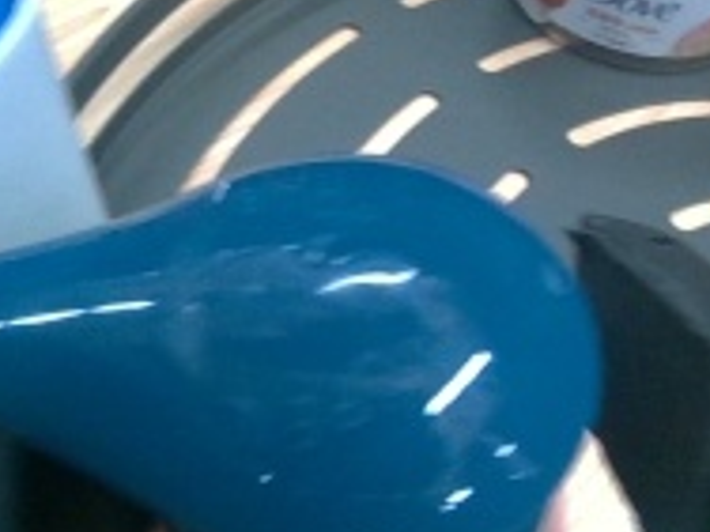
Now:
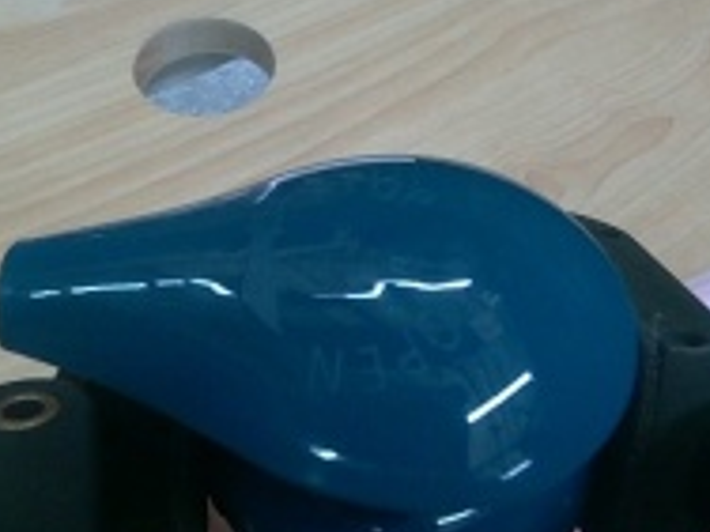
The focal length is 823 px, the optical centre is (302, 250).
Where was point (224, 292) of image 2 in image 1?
moved
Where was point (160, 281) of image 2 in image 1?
moved
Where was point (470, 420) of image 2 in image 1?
moved
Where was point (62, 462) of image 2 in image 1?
on the gripper
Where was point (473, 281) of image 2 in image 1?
moved
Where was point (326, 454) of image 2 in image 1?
moved
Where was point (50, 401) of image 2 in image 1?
on the gripper
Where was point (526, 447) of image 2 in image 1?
on the gripper
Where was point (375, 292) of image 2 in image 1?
moved
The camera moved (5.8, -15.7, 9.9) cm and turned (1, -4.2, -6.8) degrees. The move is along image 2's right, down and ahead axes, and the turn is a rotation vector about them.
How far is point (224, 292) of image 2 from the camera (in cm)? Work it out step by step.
In image 1: it moved, so can't triangulate
Depth ≈ 7.6 cm
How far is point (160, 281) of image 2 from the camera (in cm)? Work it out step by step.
In image 1: it moved, so can't triangulate
Depth ≈ 7.7 cm
